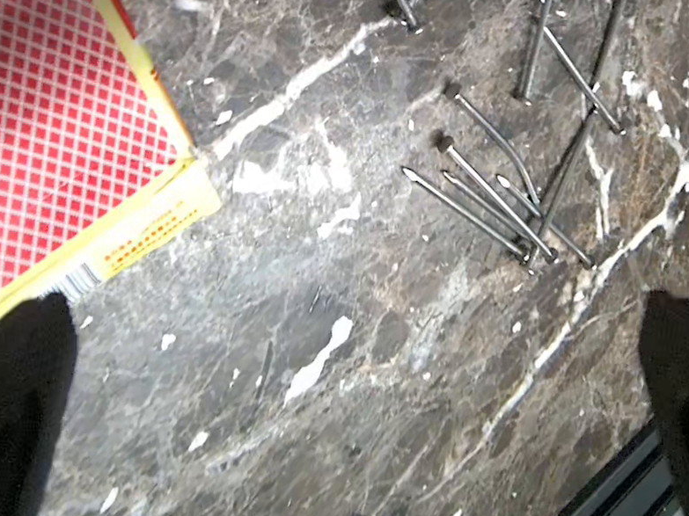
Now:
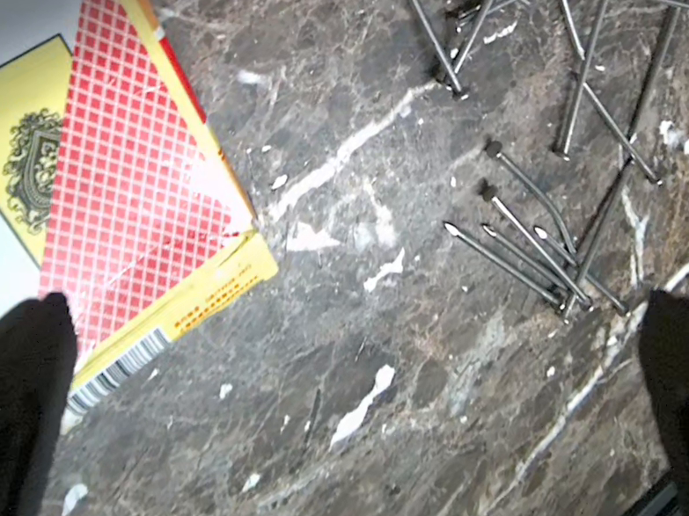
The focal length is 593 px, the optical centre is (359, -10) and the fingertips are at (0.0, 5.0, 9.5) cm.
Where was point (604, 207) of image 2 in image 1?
[567, 157]
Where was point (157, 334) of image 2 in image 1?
[85, 269]
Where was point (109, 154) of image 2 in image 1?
[26, 67]
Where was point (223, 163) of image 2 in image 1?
[160, 89]
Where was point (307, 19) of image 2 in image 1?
out of view
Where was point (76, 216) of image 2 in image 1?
out of view
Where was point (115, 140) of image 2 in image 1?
[33, 52]
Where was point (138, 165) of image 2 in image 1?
[60, 82]
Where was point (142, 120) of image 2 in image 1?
[63, 32]
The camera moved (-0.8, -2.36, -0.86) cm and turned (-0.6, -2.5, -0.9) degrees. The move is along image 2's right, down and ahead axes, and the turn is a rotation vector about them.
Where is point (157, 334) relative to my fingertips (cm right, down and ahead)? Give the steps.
In image 1: (85, 269)
Lens distortion: small
Corrected for the turn = (85, 269) rotated by (0.6, 2.5, 0.9) degrees = (113, 252)
Disparity in y = 252 - 334 = -82 px
Pixels from centre = 252 - (-10) = 262 px
Depth = (focal length * move down - pixels from centre * move ahead) / disparity = (593 * (-2.36) - 262 * (-0.86)) / (-82) = (-1399.48 - (-225.32)) / (-82) = -1174.16 / (-82) = 14.3 cm
Right of the camera ~ -4.9 cm
Down from the camera ~ 7.7 cm
Offset = (right, down, depth) - fingertips = (-4.9, 7.7, 14.3) - (0.0, 5.0, 9.5) = (-4.9, 2.7, 4.8) cm
Between the fingers? no
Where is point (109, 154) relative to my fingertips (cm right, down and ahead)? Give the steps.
In image 1: (26, 67)
Lens distortion: small
Corrected for the turn = (26, 67) rotated by (0.6, 2.5, 0.9) degrees = (59, 54)
Disparity in y = 54 - 154 = -100 px
Pixels from centre = 54 - (-10) = 64 px
Depth = (focal length * move down - pixels from centre * move ahead) / disparity = (593 * (-2.36) - 64 * (-0.86)) / (-100) = (-1399.48 - (-55.04)) / (-100) = -1344.44 / (-100) = 13.4 cm
Right of the camera ~ -5.7 cm
Down from the camera ~ 3.5 cm
Offset = (right, down, depth) - fingertips = (-5.7, 3.5, 13.4) - (0.0, 5.0, 9.5) = (-5.7, -1.5, 3.9) cm
Between the fingers? no
